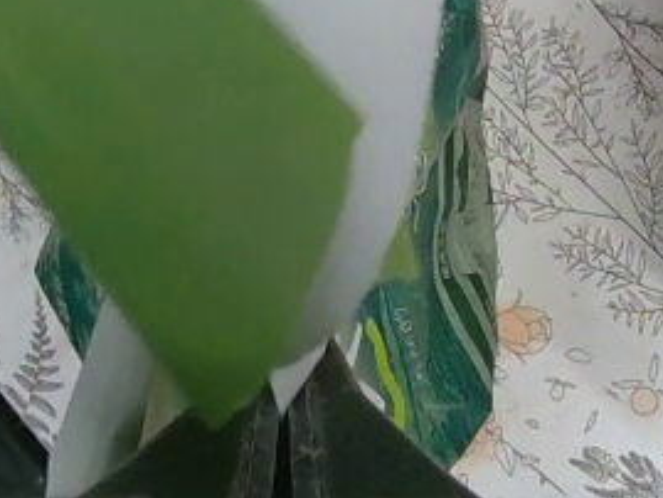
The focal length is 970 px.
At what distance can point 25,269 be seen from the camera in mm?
342

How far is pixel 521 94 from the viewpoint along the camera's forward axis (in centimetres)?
32.9

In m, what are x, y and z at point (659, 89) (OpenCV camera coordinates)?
(0.109, -0.053, 0.326)

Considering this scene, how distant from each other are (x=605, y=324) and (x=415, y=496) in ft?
0.844

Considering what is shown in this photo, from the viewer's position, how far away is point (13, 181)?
1.125ft

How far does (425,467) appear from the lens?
0.296 ft

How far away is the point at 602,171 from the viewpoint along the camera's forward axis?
1.072 ft

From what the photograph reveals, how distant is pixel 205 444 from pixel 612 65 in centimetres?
26.8

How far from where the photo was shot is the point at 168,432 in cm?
9.7

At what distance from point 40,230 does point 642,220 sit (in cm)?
20.8

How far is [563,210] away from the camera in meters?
0.328

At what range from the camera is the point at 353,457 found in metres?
0.092

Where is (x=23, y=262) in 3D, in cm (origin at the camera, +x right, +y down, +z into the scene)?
(-11.0, 0.5, 34.2)

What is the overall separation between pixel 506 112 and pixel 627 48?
4.5 centimetres

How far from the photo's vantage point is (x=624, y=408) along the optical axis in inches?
12.84

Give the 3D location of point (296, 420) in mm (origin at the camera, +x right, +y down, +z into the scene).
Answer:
(-4, 18, 103)
